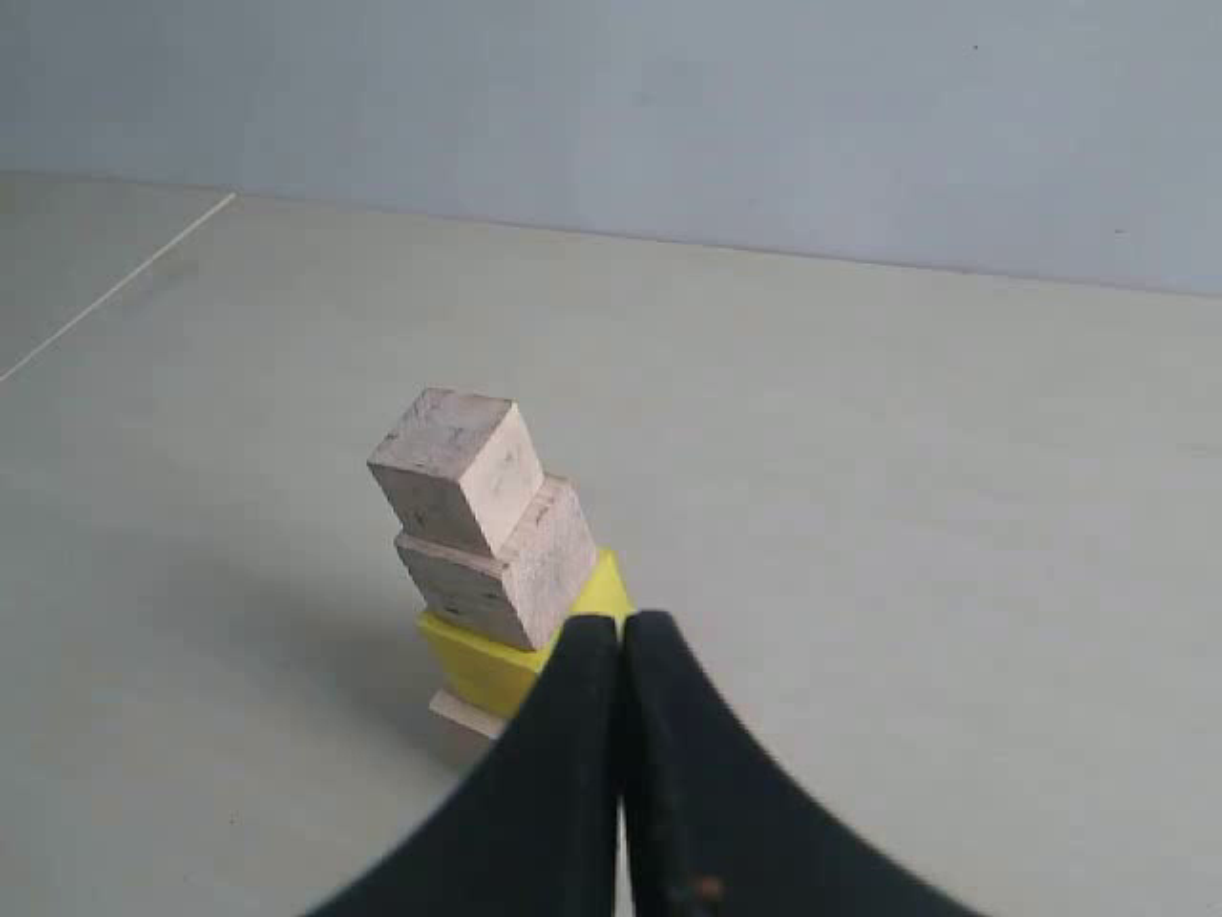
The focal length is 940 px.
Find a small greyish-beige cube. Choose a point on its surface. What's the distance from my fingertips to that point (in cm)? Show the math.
Where the fingertips would meet: at (619, 686), depth ≈ 12.0 cm
Small greyish-beige cube: at (455, 469), depth ≈ 30.9 cm
Ahead = object depth - fingertip depth = 30.9 - 12.0 = 18.9 cm
Right of the fingertips ≈ -5.2 cm
Down from the fingertips ≈ -1.8 cm
Straight-line distance = √(ahead² + right² + down²) = √(18.9² + (-5.2)² + (-1.8)²) = 19.7 cm
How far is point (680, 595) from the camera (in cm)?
52.8
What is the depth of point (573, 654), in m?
0.103
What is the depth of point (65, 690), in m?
0.568
